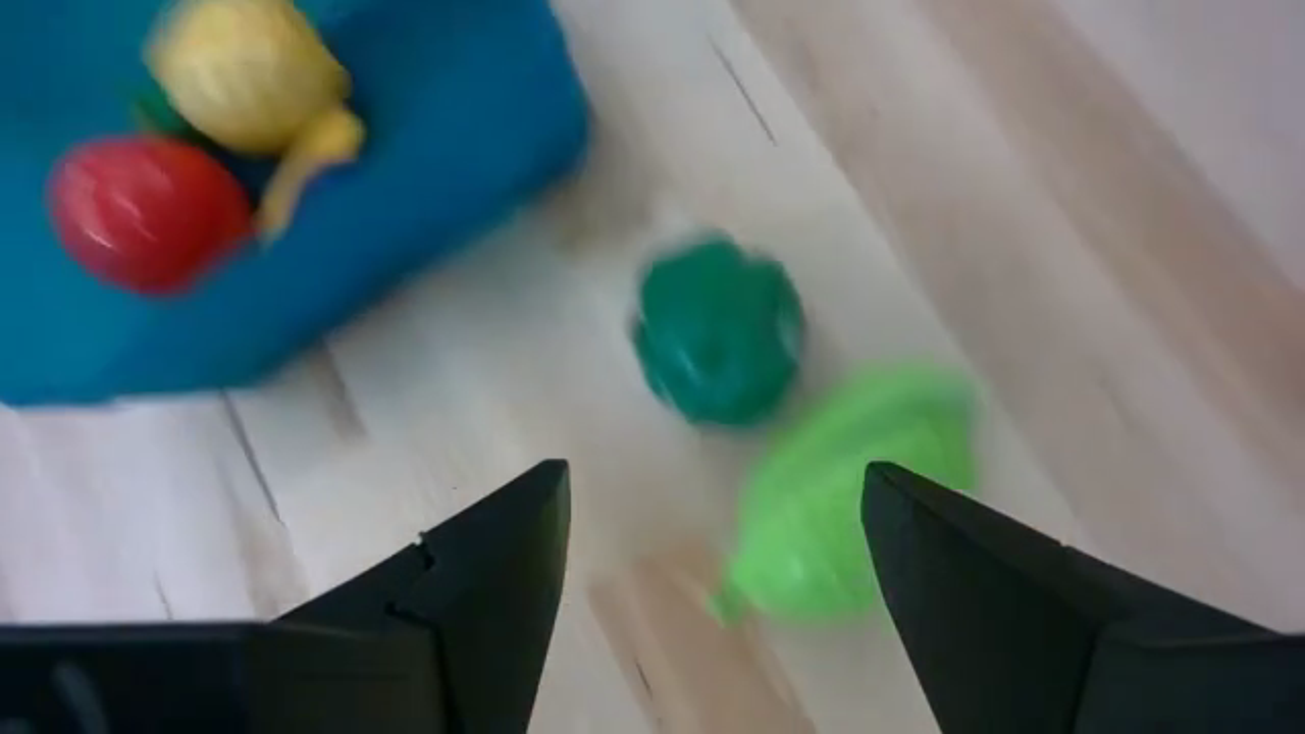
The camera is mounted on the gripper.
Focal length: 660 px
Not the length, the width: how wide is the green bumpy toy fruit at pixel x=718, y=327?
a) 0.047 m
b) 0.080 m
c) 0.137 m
a)
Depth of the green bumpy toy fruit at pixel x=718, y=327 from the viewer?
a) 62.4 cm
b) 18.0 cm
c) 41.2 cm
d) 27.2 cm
b)
